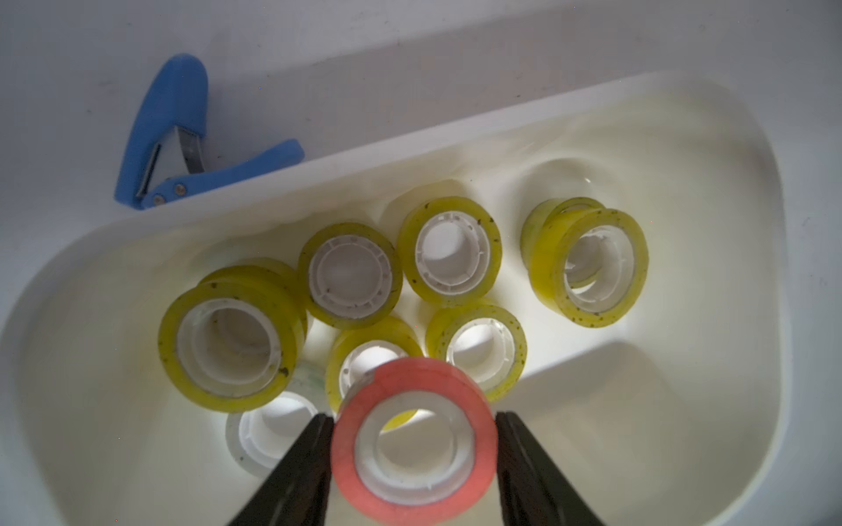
[INFO] the blue clip z-depth: 4.3 inches
[INFO] left/right shift for the speckled yellow roll at x=495, y=373: 1.6 inches right
[INFO] sideways move to the blue clip: 3.6 inches left
[INFO] Vertical gripper aim correction toward the tape at x=396, y=497 (wrist cam): Down
[INFO] approach-axis distance from the gripper tips to the speckled yellow roll at x=495, y=373: 1.8 inches
[INFO] wrist image vertical delta from the gripper axis to the blue clip: 3.4 inches up
